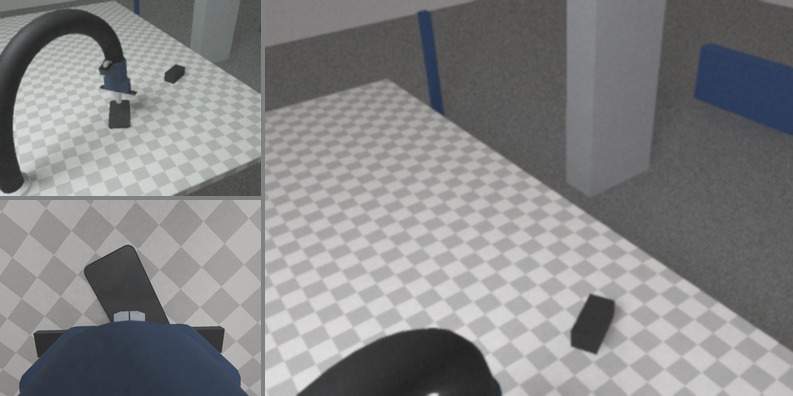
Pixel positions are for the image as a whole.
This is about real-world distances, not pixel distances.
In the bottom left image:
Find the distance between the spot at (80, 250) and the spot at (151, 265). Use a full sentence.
Going straight from the spot at (80, 250) to the spot at (151, 265) covers 100 mm.
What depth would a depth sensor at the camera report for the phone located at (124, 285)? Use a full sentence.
The distance from the camera to the phone located at (124, 285) comes out to 194 mm.
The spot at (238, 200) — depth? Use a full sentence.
The camera sees the spot at (238, 200) at a depth of 179 mm.
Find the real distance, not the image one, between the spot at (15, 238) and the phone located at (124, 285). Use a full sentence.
The distance from the spot at (15, 238) to the phone located at (124, 285) is 159 mm.
